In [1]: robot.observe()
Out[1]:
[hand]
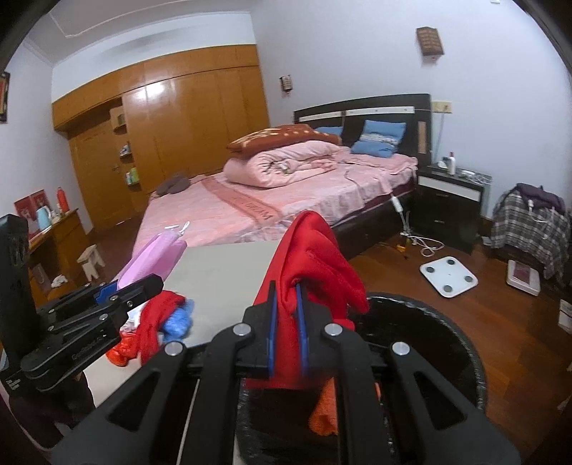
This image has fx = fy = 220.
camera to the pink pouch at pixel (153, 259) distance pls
0.16 meters

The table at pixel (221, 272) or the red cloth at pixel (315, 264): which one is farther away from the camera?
The table

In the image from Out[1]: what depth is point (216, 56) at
2.49 meters

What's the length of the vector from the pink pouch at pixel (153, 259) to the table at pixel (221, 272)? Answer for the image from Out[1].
0.37 meters

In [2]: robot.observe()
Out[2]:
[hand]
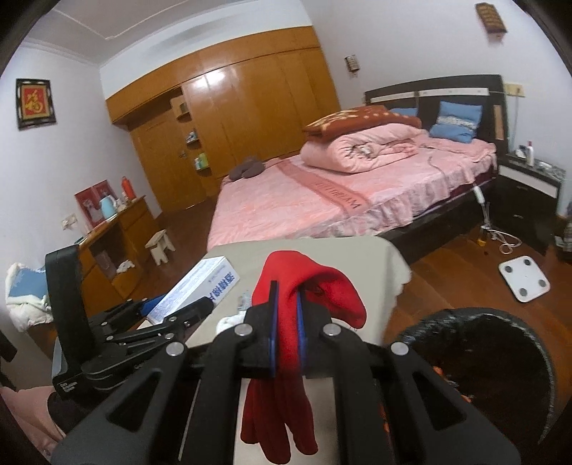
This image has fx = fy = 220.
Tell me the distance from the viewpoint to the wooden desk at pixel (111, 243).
1.60 meters

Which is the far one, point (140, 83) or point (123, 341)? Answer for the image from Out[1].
Point (140, 83)

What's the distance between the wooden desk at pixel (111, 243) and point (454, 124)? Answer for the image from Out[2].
3.08 meters

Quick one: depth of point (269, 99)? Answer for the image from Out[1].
3.11 meters

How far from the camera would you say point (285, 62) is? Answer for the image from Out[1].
2.39 meters

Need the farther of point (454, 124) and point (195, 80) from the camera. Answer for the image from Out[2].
Point (195, 80)

